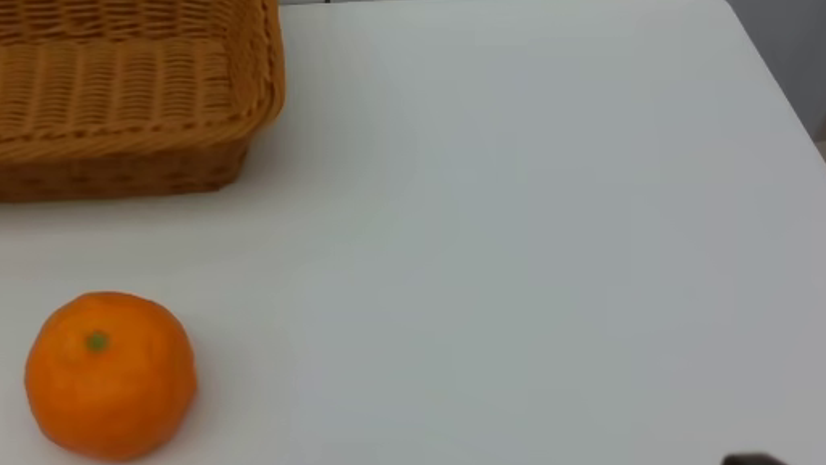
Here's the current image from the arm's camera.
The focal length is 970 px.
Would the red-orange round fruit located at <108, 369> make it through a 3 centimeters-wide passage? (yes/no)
No.
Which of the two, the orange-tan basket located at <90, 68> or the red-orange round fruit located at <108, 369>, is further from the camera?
orange-tan basket
